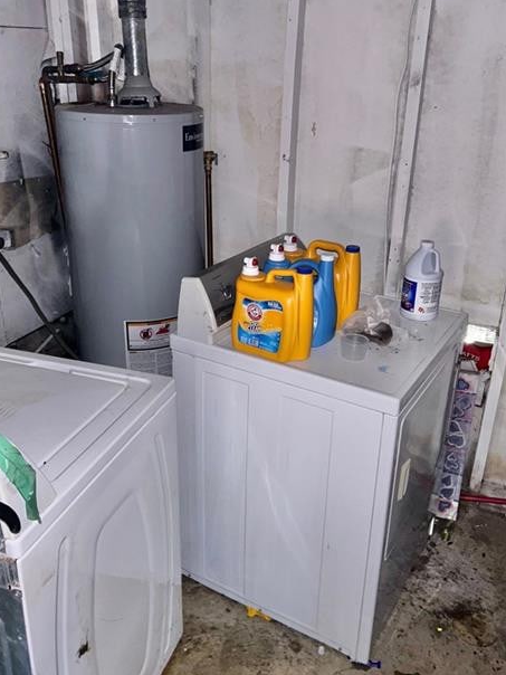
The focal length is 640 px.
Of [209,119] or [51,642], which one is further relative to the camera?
[209,119]

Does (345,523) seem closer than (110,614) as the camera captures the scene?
No

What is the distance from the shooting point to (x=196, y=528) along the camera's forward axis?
193cm

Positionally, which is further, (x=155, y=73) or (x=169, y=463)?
(x=155, y=73)

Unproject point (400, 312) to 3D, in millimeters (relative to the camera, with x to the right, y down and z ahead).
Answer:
(446, -76, 1935)

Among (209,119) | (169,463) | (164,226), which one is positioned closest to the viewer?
(169,463)

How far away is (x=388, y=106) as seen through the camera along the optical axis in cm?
212

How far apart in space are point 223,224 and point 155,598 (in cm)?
144

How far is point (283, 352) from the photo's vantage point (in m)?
1.60

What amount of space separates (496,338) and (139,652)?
5.01ft

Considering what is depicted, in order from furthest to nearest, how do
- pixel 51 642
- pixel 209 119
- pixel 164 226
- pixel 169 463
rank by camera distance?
pixel 209 119, pixel 164 226, pixel 169 463, pixel 51 642

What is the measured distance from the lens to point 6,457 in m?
0.98

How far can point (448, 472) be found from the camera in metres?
2.28

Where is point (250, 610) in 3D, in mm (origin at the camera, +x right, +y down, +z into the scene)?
(-7, 825, 1938)

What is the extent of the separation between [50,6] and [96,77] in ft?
0.83

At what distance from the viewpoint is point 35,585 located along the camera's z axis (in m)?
1.05

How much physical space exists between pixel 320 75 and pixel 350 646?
5.86ft

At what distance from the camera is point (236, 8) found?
2.19 m

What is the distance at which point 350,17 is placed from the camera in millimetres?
2071

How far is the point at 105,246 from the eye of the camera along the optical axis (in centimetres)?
196

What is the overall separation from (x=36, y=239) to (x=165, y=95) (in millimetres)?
705

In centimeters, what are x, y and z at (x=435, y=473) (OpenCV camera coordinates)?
(58, 43, 204)

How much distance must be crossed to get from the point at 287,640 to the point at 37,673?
0.94 meters
